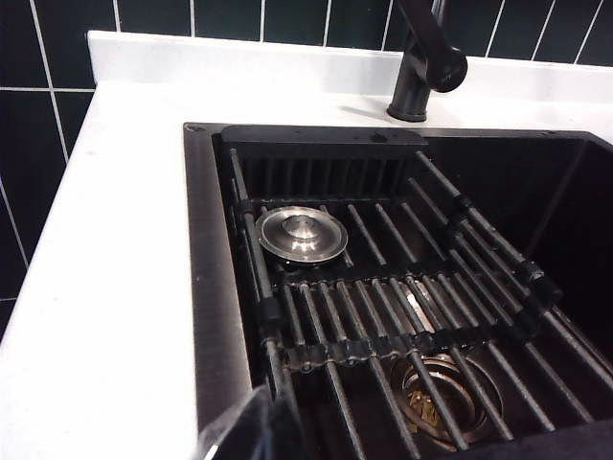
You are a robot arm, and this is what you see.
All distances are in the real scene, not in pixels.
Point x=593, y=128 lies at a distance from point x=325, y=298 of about 19in.
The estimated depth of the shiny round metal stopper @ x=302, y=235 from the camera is 15in.
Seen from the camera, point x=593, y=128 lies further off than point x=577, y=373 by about 4in.
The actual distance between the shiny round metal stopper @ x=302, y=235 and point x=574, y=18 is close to 20in.
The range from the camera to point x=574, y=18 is 24in.
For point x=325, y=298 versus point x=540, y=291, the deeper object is point x=325, y=298.
